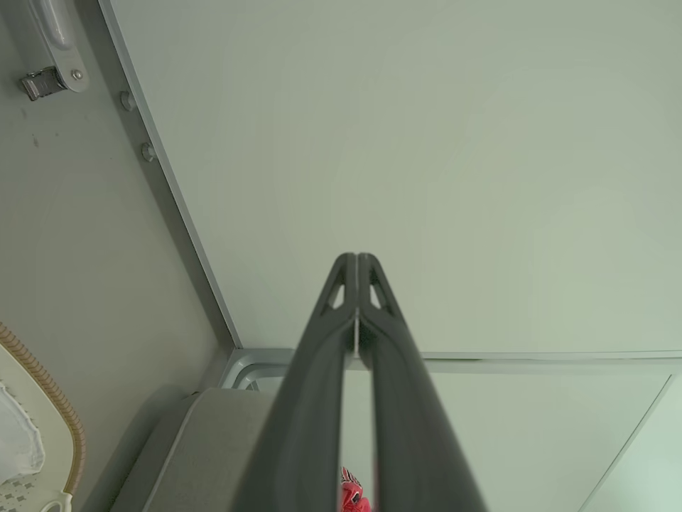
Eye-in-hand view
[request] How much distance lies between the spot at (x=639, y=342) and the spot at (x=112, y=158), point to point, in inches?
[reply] Around 46.2 in.
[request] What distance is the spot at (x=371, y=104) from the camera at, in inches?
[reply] Around 22.1 in.
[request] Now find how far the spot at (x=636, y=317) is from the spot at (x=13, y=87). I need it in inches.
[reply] Around 46.5 in.
